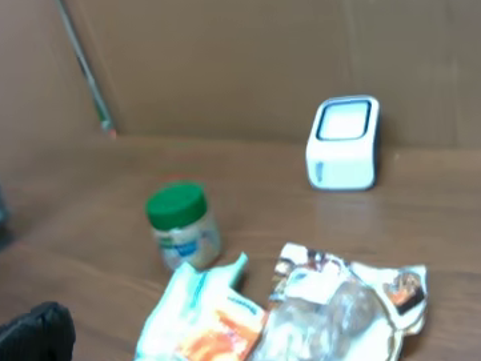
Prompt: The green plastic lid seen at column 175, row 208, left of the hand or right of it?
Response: With the gripper as reference, the green plastic lid seen at column 175, row 208 sits to the left.

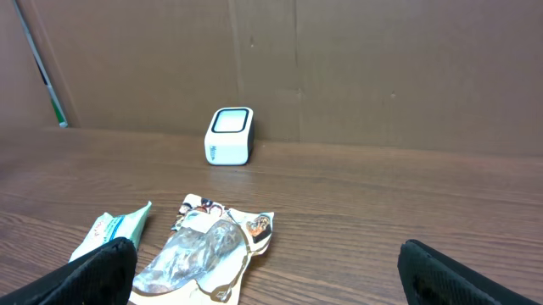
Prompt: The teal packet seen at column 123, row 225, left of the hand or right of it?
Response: With the gripper as reference, the teal packet seen at column 123, row 225 sits to the left.

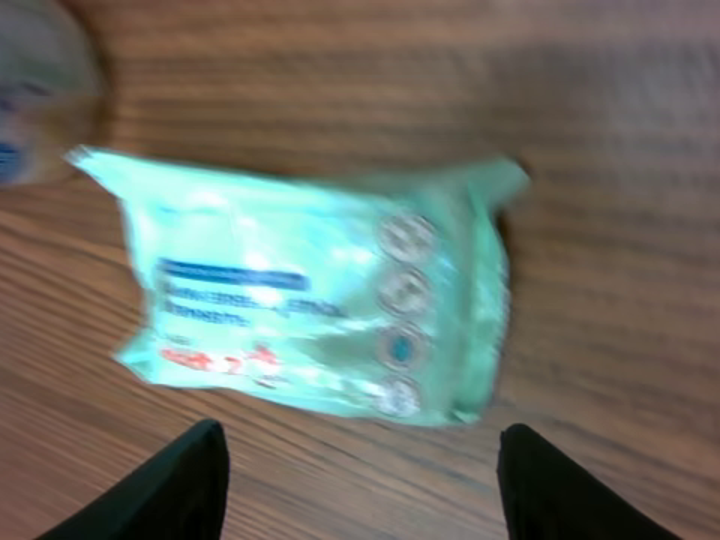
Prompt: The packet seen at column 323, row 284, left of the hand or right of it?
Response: With the gripper as reference, the packet seen at column 323, row 284 sits to the left.

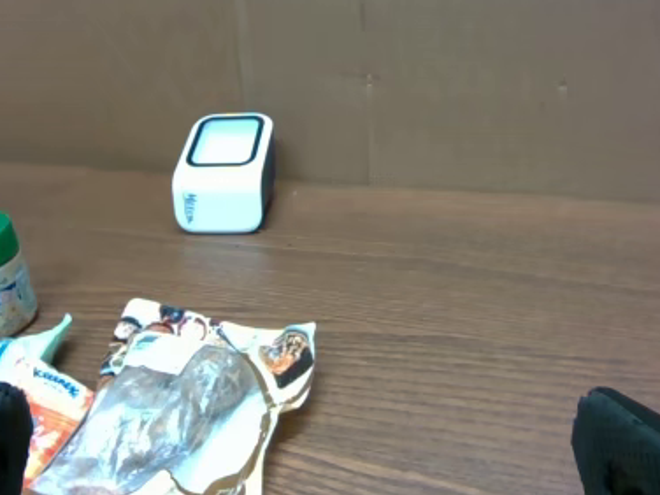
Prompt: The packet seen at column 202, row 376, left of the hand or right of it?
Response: With the gripper as reference, the packet seen at column 202, row 376 sits to the left.

